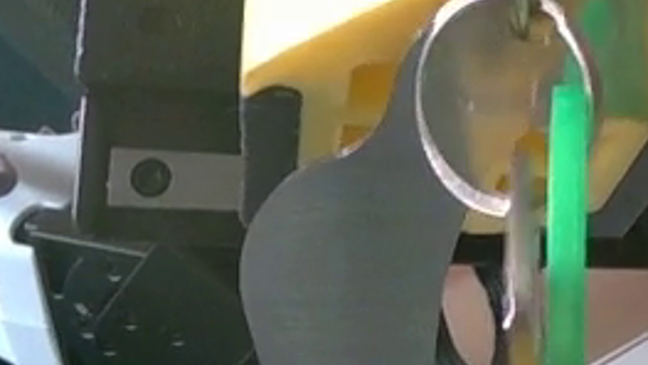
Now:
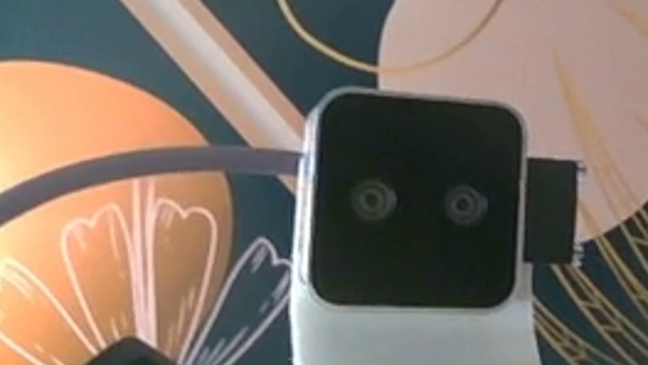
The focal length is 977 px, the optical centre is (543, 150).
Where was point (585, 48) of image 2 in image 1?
out of view
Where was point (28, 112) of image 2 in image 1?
out of view
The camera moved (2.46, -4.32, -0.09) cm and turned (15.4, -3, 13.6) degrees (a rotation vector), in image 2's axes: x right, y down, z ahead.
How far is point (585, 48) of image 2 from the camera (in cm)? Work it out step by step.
Match in image 1: out of view, so can't triangulate
Depth ~ 75.8 cm
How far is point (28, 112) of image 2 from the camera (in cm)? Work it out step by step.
Match in image 1: out of view, so can't triangulate
Depth ~ 68.7 cm
